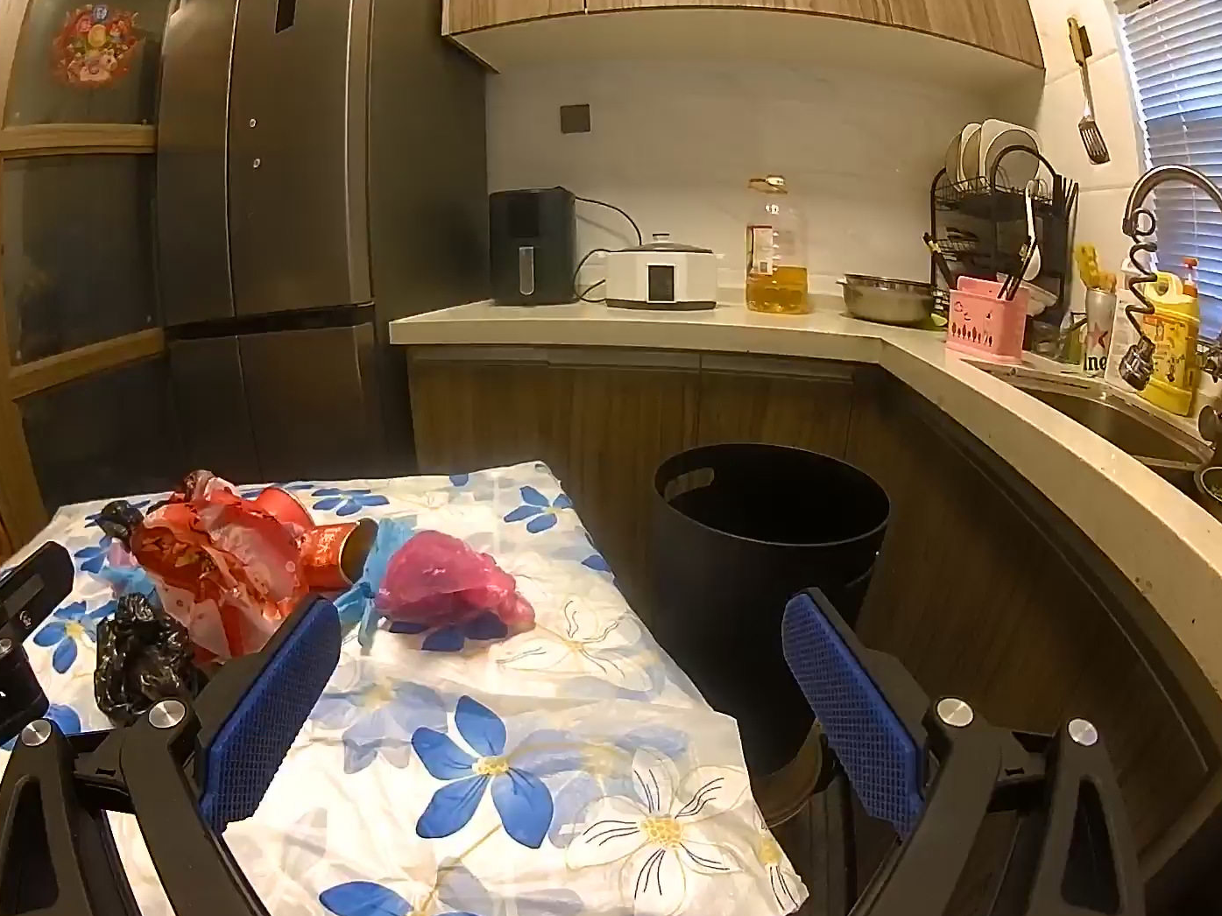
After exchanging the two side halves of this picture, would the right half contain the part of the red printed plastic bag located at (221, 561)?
yes
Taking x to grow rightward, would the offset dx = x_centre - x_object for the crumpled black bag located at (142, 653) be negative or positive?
positive
